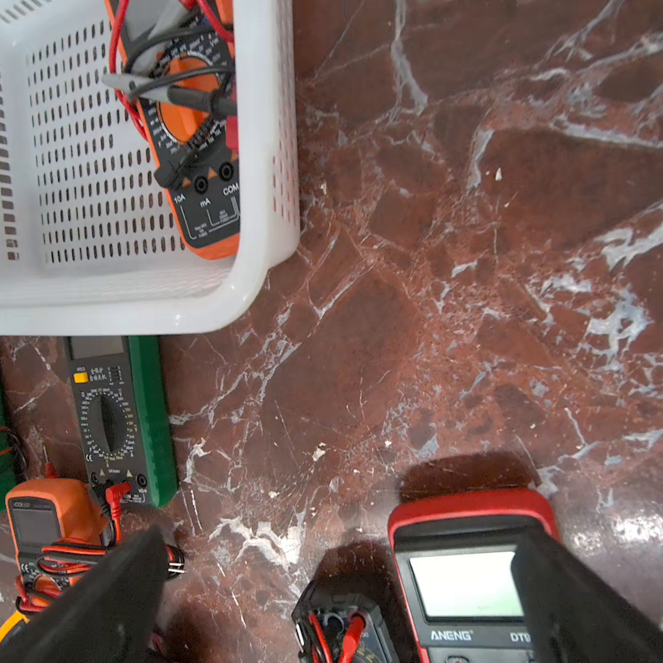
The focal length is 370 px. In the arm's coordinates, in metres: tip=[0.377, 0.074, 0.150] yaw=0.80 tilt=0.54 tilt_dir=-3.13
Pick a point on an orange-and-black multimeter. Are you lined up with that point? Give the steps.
Orange-and-black multimeter: at (185, 126)
Spot straight below the gripper: (429, 402)
Offset right in the image ≈ -0.133 m
Offset up in the image ≈ 0.150 m
Image right, in the arm's axes = (cos(yaw), sin(yaw)) = (cos(0.80), sin(0.80)) = (0.697, 0.717)
Image up, in the arm's axes = (-sin(yaw), cos(yaw)) = (-0.717, 0.697)
Move = offset right × image right + offset up × image up = -0.133 × (0.697, 0.717) + 0.150 × (-0.717, 0.697) = (-0.200, 0.009) m
New position = tip + move = (0.377, 0.074) + (-0.200, 0.009) = (0.177, 0.083) m
Length of the move = √((-0.200)² + 0.009²) = 0.200 m
Lined up (within 0.02 m)? 0.200 ≥ 0.02, so no
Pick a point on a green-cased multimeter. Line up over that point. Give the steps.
Green-cased multimeter: at (117, 419)
Spot straight below the gripper: (429, 402)
Offset right in the image ≈ -0.238 m
Offset up in the image ≈ -0.032 m
Image right, in the arm's axes = (cos(yaw), sin(yaw)) = (cos(0.80), sin(0.80)) = (0.697, 0.717)
Image up, in the arm's axes = (-sin(yaw), cos(yaw)) = (-0.717, 0.697)
Move = offset right × image right + offset up × image up = -0.238 × (0.697, 0.717) + (-0.032) × (-0.717, 0.697) = (-0.143, -0.193) m
New position = tip + move = (0.377, 0.074) + (-0.143, -0.193) = (0.234, -0.119) m
Length of the move = √((-0.143)² + (-0.193)²) = 0.240 m
Lined up before moving (within 0.02 m)? 0.240 ≥ 0.02, so no
